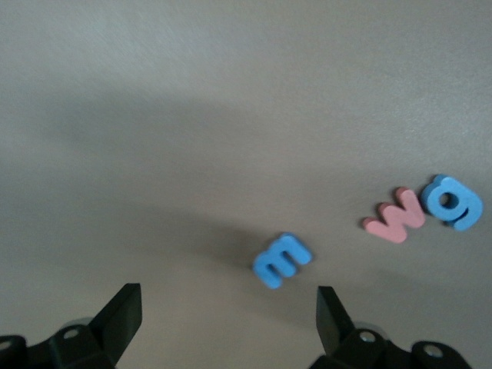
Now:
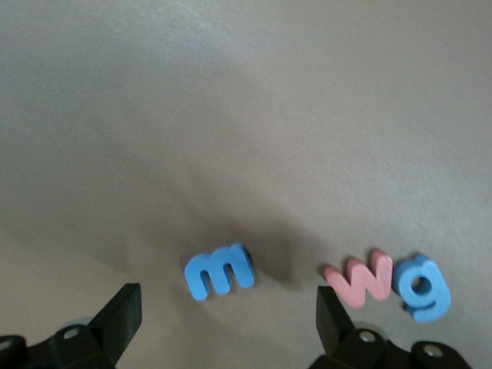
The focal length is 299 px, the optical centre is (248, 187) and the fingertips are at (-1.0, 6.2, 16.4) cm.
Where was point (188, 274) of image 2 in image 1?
[258, 272]
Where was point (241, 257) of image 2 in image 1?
[291, 242]
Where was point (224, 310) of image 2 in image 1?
[297, 289]
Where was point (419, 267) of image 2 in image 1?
[439, 187]
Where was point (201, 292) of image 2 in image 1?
[273, 281]
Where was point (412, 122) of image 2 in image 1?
[375, 76]
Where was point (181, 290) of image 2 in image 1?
[256, 286]
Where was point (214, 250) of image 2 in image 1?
[269, 246]
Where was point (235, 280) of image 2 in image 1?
[295, 261]
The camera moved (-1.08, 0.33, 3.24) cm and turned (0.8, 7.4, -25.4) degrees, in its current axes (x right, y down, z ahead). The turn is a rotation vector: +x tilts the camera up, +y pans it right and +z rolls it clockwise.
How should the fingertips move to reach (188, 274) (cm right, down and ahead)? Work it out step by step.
Match in image 1: (258, 272)
Lens distortion: small
Without the rotation = (258, 272) rotated by (-0.8, -7.4, 25.4) degrees = (181, 265)
Parallax in y = 265 - 274 = -9 px, too small to triangulate
Depth by eye: about 16.4 cm
Right of the camera = (x - centre x) * depth / focal length = (188 - 248) * 16.4 / 299 = -3.3 cm
Down from the camera = (y - centre y) * depth / focal length = (274 - 187) * 16.4 / 299 = 4.8 cm
From the fingertips = (right, down, depth) - fingertips = (-3.3, 4.8, 16.4) - (-1.0, 6.2, 16.4) = (-2.3, -1.4, 0.0) cm
Between the fingers? maybe
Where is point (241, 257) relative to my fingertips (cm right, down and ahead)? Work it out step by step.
Match in image 1: (291, 242)
Lens distortion: small
Without the rotation = (291, 242) rotated by (-0.8, -7.4, 25.4) degrees = (225, 251)
Parallax in x = 225 - 241 = -16 px
Pixels from centre = 225 - 248 = -23 px
Depth = (focal length * move right - pixels from centre * move ahead) / parallax = (299 * (-1.08) - (-23) * 3.24) / (-16) = (-322.92 - (-74.52)) / (-16) = -248.4 / (-16) = 15.5 cm
Right of the camera = (x - centre x) * depth / focal length = (241 - 248) * 15.5 / 299 = -0.4 cm
Down from the camera = (y - centre y) * depth / focal length = (257 - 187) * 15.5 / 299 = 3.6 cm
From the fingertips = (right, down, depth) - fingertips = (-0.4, 3.6, 15.5) - (-1.0, 6.2, 16.4) = (0.6, -2.6, -0.9) cm
Between the fingers? no
